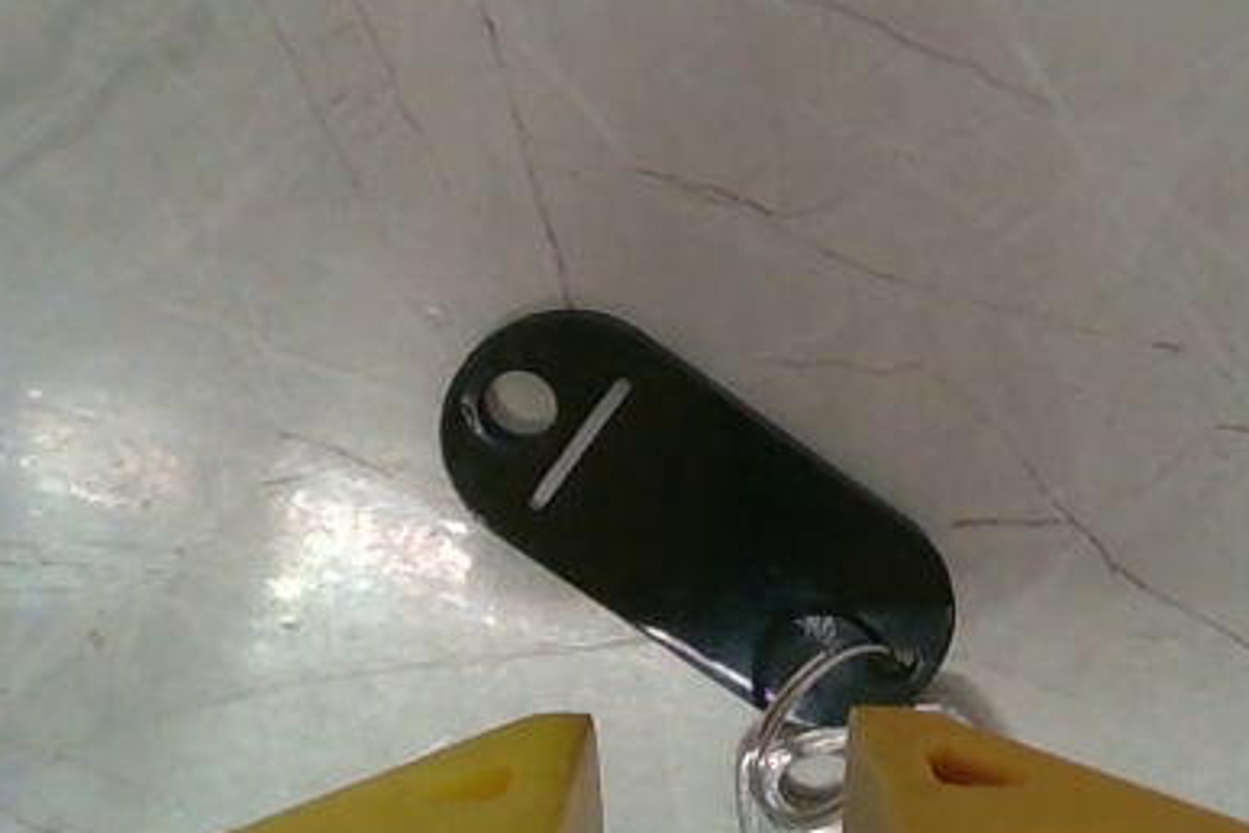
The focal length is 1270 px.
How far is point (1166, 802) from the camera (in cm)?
7.4
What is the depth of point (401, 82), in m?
0.102
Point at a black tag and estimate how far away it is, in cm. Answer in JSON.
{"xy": [624, 476], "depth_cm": 10.8}
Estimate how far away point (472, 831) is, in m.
0.073
